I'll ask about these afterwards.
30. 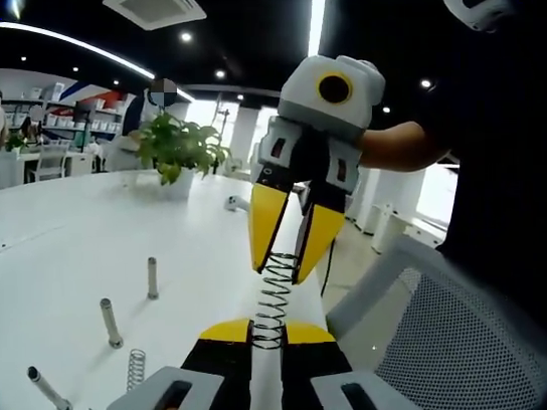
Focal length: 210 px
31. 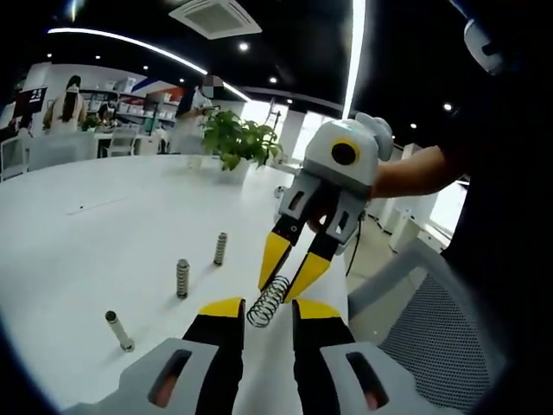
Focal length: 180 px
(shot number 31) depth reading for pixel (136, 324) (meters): 0.131
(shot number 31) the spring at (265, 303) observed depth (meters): 0.122
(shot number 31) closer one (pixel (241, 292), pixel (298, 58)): pixel (241, 292)
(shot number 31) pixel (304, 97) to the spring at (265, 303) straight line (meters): 5.367
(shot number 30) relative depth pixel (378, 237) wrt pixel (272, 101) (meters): -1.594
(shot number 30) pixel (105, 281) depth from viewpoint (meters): 0.214
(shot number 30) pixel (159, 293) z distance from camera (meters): 0.238
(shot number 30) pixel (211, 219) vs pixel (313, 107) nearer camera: pixel (313, 107)
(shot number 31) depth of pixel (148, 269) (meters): 0.212
